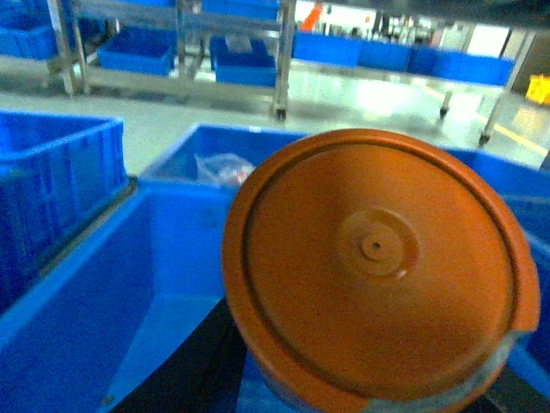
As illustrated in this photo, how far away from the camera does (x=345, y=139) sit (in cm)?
6.3

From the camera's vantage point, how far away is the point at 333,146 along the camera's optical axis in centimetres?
6.3

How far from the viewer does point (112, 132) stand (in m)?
0.767

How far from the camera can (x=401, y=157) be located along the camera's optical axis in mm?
63

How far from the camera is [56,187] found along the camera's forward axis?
56.4 centimetres

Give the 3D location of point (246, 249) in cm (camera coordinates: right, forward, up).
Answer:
(-0.6, 6.2, -0.6)

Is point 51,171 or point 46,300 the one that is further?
point 51,171

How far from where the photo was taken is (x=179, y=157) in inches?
24.60

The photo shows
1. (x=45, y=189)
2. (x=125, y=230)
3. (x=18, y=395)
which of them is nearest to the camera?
(x=18, y=395)

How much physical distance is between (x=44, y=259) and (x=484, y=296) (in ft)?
2.019

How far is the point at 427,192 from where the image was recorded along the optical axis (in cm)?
6.3

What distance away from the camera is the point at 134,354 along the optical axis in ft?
1.241

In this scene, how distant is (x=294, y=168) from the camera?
0.063m

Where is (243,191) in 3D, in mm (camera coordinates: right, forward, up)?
(-7, 63, 4)

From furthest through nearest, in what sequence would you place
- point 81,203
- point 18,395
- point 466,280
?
point 81,203 → point 18,395 → point 466,280

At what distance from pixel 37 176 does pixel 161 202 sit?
0.237 meters

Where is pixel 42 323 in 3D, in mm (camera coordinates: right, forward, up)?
(-151, 217, -69)

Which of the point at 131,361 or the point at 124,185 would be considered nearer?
the point at 131,361

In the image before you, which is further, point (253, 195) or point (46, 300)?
point (46, 300)

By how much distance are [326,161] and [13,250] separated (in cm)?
50.8
